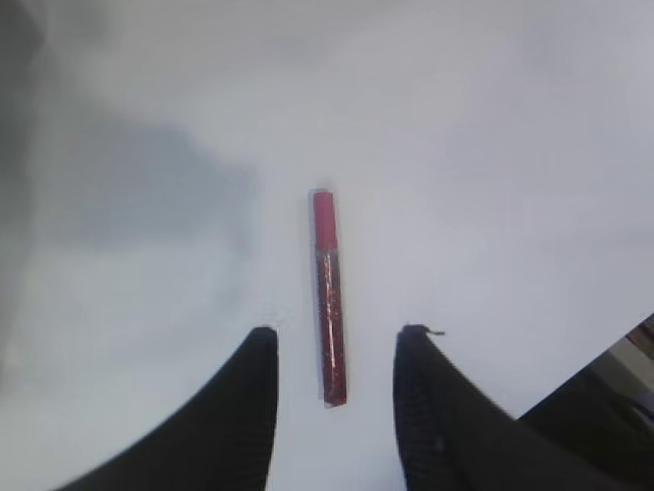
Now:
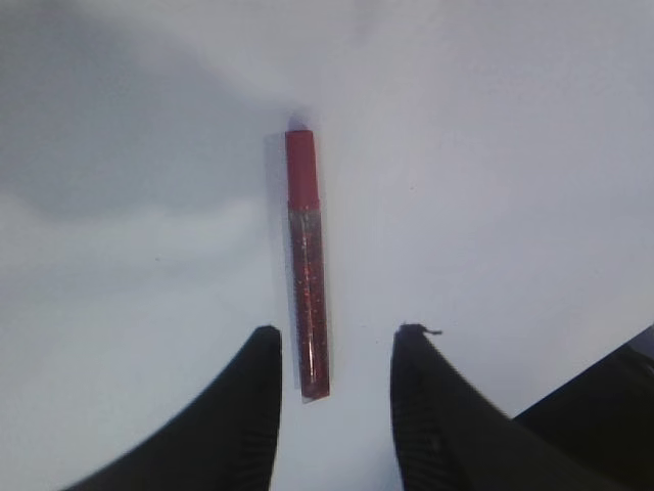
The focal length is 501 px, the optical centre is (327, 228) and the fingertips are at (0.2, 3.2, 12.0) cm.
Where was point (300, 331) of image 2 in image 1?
[323, 345]
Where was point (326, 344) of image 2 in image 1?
[343, 355]
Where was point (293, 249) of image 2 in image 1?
[318, 279]
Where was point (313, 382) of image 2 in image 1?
[333, 388]
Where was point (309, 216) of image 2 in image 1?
[330, 254]
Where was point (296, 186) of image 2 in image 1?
[320, 232]
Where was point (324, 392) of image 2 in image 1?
[343, 398]
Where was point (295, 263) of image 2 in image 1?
[320, 290]
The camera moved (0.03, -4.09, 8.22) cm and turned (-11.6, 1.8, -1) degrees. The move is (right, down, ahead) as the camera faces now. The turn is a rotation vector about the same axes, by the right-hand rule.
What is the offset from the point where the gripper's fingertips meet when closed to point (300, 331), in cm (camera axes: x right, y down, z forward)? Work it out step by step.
Same point in image 1: (323, 345)
Lens distortion: small
With the camera's turn undone = (323, 345) rotated by (11.6, -1.8, 1) degrees = (306, 241)
Disparity in y = 241 - 331 = -90 px
Pixels from centre = 241 - 228 = 13 px
Depth = (focal length * move down - pixels from centre * move ahead) / disparity = (501 * (-4.09) - 13 * 8.22) / (-90) = (-2049.09 - 106.86) / (-90) = -2155.95 / (-90) = 24.0 cm
Right of the camera = (x - centre x) * depth / focal length = (300 - 327) * 24.0 / 501 = -1.3 cm
Down from the camera = (y - centre y) * depth / focal length = (331 - 228) * 24.0 / 501 = 4.9 cm
From the fingertips = (right, down, depth) - fingertips = (-1.3, 4.9, 24.0) - (0.2, 3.2, 12.0) = (-1.5, 1.7, 12.0) cm
Would closing now pinch that exact spot? no
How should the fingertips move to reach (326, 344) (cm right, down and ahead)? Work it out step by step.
Same point in image 1: (343, 355)
Lens distortion: small
With the camera's turn undone = (343, 355) rotated by (11.6, -1.8, 1) degrees = (326, 251)
Disparity in y = 251 - 344 = -93 px
Pixels from centre = 251 - 228 = 23 px
Depth = (focal length * move down - pixels from centre * move ahead) / disparity = (501 * (-4.09) - 23 * 8.22) / (-93) = (-2049.09 - 189.06) / (-93) = -2238.15 / (-93) = 24.1 cm
Right of the camera = (x - centre x) * depth / focal length = (326 - 327) * 24.1 / 501 = 0.0 cm
Down from the camera = (y - centre y) * depth / focal length = (344 - 228) * 24.1 / 501 = 5.6 cm
From the fingertips = (right, down, depth) - fingertips = (0.0, 5.6, 24.1) - (0.2, 3.2, 12.0) = (-0.2, 2.4, 12.1) cm
Would closing now pinch that exact spot? no
